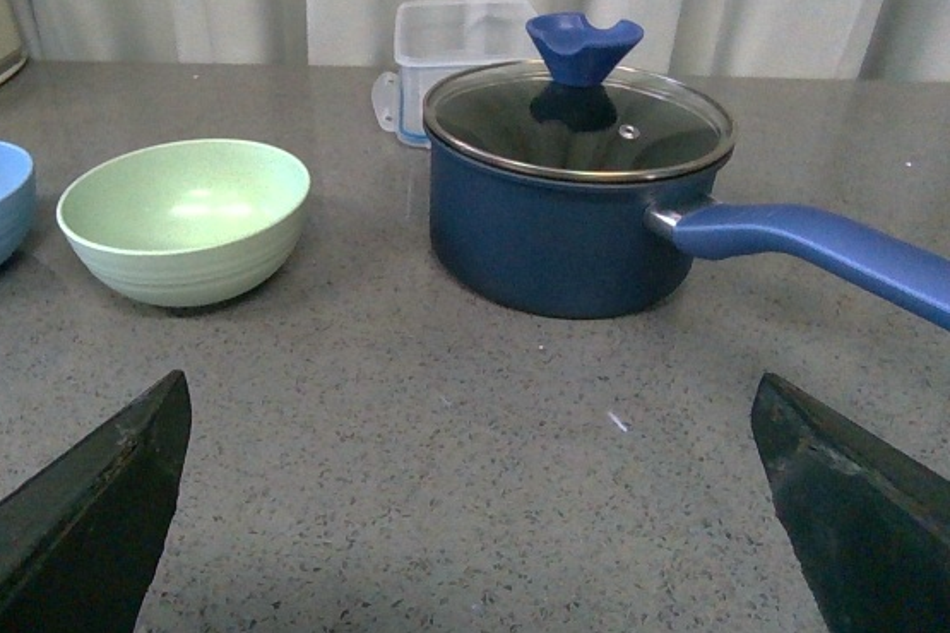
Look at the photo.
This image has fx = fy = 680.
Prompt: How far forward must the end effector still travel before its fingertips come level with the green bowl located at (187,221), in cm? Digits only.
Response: 30.4

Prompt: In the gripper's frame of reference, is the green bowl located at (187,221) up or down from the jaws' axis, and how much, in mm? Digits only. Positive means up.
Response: -139

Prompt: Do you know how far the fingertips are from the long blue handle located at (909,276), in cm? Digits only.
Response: 21.7

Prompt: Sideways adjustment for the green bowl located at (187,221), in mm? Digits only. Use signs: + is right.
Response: -146

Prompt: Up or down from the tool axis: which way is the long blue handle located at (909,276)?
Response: down

